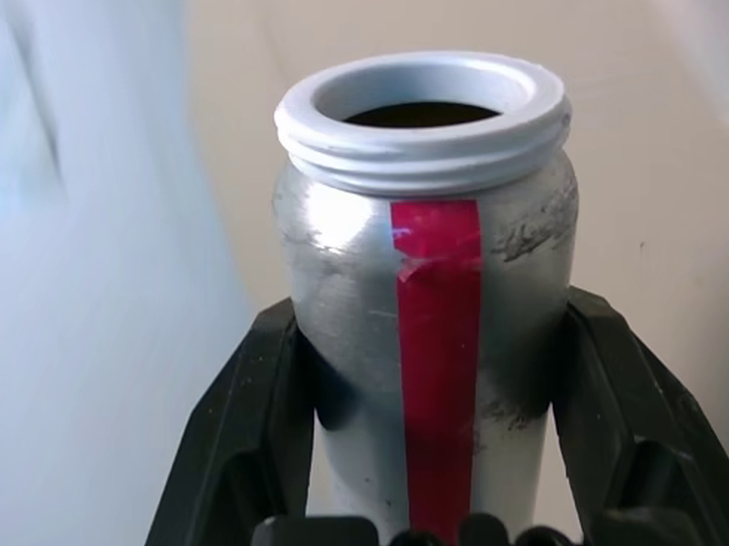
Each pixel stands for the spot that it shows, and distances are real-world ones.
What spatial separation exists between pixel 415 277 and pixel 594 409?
35mm

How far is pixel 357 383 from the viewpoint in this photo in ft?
0.308

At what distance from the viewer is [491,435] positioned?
97 millimetres

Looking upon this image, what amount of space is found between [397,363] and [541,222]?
29mm

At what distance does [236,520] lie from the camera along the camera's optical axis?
0.078m

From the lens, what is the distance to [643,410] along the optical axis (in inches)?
3.07

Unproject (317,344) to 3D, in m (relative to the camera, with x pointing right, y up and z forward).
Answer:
(-0.007, -0.012, 0.096)

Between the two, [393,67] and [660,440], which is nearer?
[660,440]

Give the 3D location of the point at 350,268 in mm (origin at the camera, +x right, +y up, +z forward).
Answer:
(-2, 1, 82)

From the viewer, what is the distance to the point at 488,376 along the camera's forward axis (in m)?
0.090

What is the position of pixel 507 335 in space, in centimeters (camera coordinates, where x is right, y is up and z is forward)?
(2.2, -0.9, 8.8)

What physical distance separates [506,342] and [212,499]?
0.047m

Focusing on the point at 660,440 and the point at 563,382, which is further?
the point at 563,382

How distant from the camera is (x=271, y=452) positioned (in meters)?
0.079

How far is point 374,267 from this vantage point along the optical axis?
0.264 ft

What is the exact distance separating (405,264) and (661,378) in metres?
0.042

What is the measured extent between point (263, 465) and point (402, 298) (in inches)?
1.16

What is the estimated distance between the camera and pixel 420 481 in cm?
10.0

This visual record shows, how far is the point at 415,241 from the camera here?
78 millimetres
